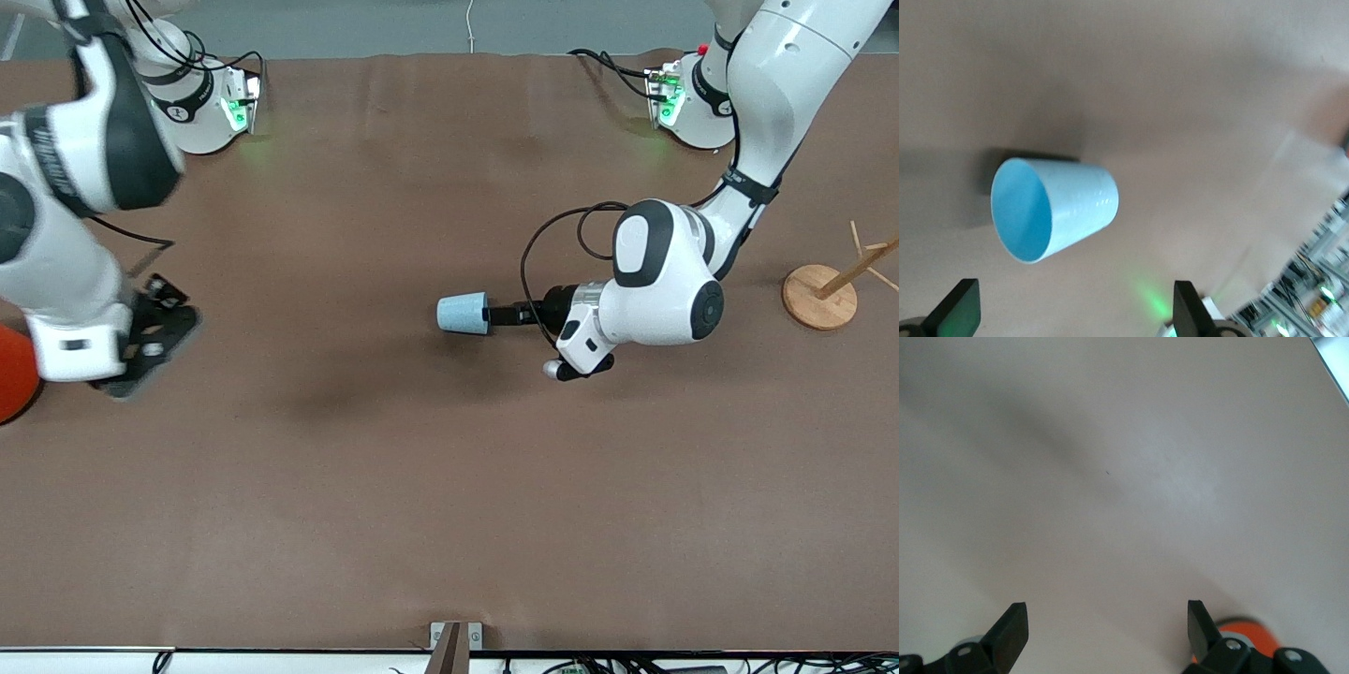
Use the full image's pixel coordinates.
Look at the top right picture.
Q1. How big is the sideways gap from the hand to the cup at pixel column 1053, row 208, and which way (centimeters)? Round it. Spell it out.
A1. two centimetres left

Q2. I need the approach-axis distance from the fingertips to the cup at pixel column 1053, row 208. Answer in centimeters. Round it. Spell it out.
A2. six centimetres

